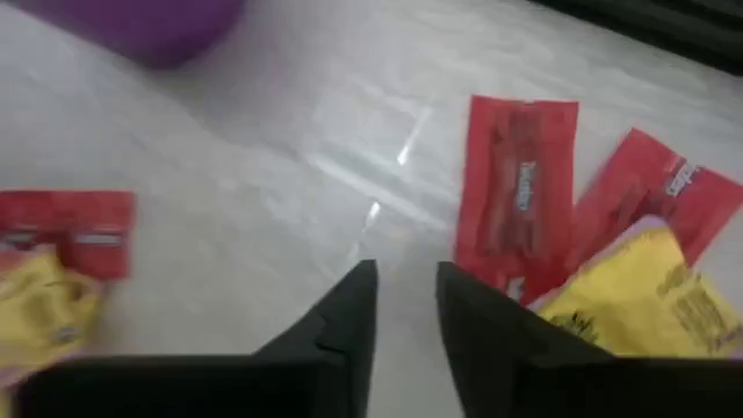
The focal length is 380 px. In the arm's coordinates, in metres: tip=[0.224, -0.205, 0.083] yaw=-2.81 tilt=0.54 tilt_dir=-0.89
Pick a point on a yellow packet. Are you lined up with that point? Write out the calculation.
Yellow packet: at (641, 307)
Going straight down, the gripper lands at: (428, 273)
Gap right in the image ≈ 0.094 m
Gap up in the image ≈ -0.013 m
Image right, in the arm's axes = (cos(yaw), sin(yaw)) = (cos(-2.81), sin(-2.81)) = (-0.946, -0.326)
Image up, in the arm's axes = (-sin(yaw), cos(yaw)) = (0.326, -0.946)
Move = gap right × image right + gap up × image up = 0.094 × (-0.946, -0.326) + (-0.013) × (0.326, -0.946) = (-0.093, -0.018) m
Goal = tip + move = (0.224, -0.205) + (-0.093, -0.018) = (0.131, -0.223) m
Length of the move = √((-0.093)² + (-0.018)²) = 0.095 m
Lined up (within 0.02 m)? 0.095 ≥ 0.02, so no
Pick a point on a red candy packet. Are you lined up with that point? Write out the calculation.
Red candy packet: at (517, 195)
Going straight down, the gripper lands at: (428, 273)
Gap right in the image ≈ 0.045 m
Gap up in the image ≈ 0.038 m
Image right, in the arm's axes = (cos(yaw), sin(yaw)) = (cos(-2.81), sin(-2.81)) = (-0.946, -0.326)
Image up, in the arm's axes = (-sin(yaw), cos(yaw)) = (0.326, -0.946)
Move = gap right × image right + gap up × image up = 0.045 × (-0.946, -0.326) + 0.038 × (0.326, -0.946) = (-0.030, -0.051) m
Goal = tip + move = (0.224, -0.205) + (-0.030, -0.051) = (0.194, -0.256) m
Length of the move = √((-0.030)² + (-0.051)²) = 0.059 m
Lined up (within 0.02 m)? 0.059 ≥ 0.02, so no
